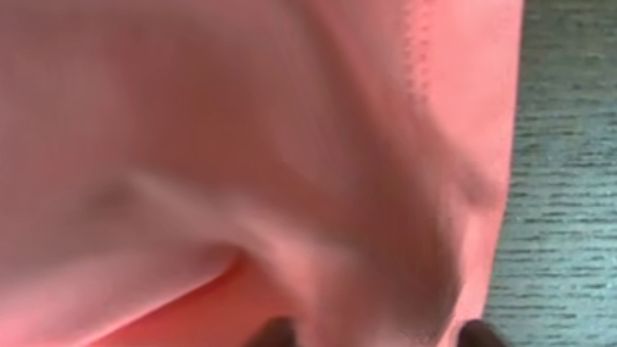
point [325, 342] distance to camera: 4.7 inches
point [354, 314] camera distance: 4.5 inches
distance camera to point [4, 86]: 4.1 inches
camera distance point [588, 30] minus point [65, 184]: -0.9 inches
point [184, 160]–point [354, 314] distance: 1.8 inches
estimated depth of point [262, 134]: 4.0 inches
